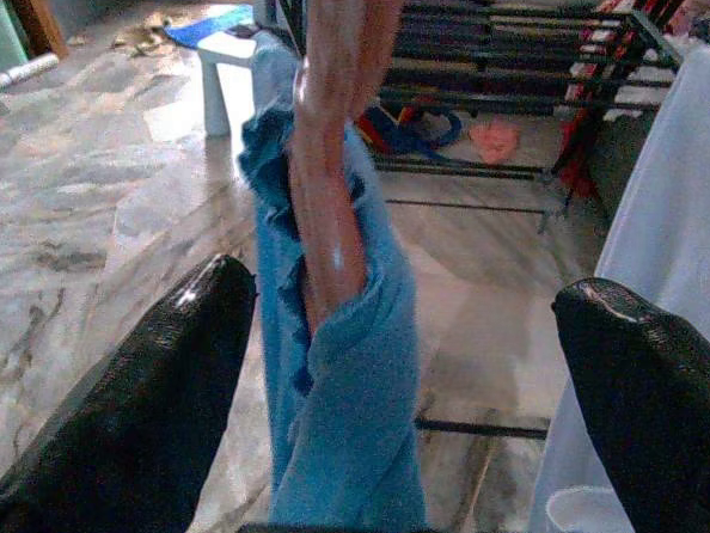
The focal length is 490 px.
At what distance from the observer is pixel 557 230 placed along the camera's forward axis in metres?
1.17

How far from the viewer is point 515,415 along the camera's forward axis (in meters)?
0.85

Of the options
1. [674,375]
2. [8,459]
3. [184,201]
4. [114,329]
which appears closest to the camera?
[674,375]

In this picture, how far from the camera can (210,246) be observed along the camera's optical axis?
1135 millimetres

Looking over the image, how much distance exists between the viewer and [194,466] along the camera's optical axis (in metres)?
0.07

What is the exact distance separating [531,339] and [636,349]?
93.3cm

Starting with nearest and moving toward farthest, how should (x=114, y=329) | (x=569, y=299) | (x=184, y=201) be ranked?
(x=569, y=299) → (x=114, y=329) → (x=184, y=201)

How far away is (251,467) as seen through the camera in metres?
0.78

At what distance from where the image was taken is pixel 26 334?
0.96 metres

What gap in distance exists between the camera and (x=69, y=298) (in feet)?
3.37

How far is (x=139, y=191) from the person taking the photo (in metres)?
1.29

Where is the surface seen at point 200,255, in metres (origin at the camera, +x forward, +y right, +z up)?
(1.116, -0.354, 0.025)

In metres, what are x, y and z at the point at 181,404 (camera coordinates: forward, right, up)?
(0.068, -0.024, -0.019)

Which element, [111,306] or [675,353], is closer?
[675,353]

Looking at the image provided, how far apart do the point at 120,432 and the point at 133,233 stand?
122.2 cm

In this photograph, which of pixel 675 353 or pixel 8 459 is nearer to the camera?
pixel 675 353

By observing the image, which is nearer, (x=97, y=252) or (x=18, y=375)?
(x=18, y=375)

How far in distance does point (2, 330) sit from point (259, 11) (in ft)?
3.48

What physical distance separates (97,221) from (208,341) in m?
1.28

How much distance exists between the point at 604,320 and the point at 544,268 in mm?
1067

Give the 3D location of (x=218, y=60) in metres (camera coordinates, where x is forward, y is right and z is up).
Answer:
(1.312, -0.369, 0.555)

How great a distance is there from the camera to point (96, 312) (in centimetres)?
100.1

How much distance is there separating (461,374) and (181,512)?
868mm
